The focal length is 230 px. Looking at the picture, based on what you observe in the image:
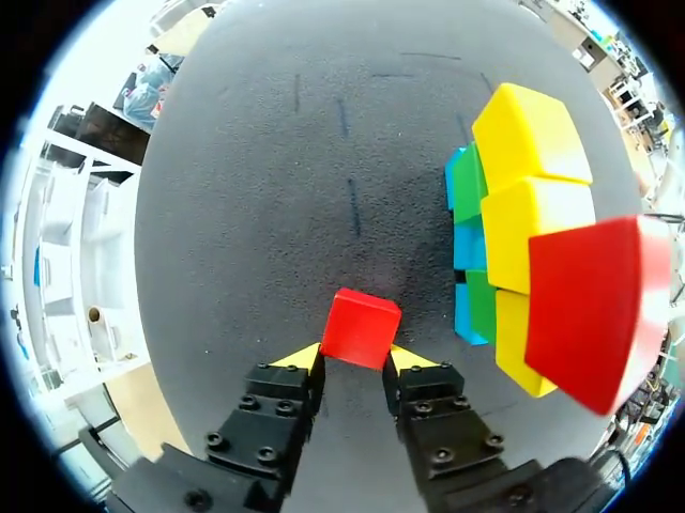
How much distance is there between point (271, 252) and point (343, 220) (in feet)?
0.160

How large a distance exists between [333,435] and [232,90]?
303mm

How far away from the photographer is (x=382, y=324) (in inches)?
3.78

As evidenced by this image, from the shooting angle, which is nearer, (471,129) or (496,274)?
(496,274)

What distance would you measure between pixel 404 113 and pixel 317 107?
0.062 metres

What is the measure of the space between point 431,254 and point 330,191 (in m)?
0.072

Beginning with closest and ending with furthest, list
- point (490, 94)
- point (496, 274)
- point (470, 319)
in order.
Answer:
point (496, 274) → point (470, 319) → point (490, 94)

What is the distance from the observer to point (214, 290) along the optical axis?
0.450 ft

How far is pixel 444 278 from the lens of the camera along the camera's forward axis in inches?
5.04

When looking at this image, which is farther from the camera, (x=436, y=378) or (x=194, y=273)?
(x=194, y=273)

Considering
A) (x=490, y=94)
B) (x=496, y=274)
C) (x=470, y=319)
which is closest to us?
(x=496, y=274)

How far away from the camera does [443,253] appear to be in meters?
0.128

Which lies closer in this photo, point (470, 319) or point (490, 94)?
point (470, 319)

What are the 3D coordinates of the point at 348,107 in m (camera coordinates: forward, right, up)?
(0.132, -0.003, 0.109)

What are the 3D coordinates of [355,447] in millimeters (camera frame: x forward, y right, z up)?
(130, 2, -144)

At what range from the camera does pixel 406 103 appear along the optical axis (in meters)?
0.130

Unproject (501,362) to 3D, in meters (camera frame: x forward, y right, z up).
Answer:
(0.062, 0.054, -0.037)

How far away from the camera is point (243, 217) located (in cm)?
13.6

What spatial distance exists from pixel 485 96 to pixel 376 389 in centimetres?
24.1

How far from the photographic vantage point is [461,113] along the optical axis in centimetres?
12.7

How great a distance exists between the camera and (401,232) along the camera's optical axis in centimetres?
13.0

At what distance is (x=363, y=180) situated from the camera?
13.1 centimetres

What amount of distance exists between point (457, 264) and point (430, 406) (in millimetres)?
84
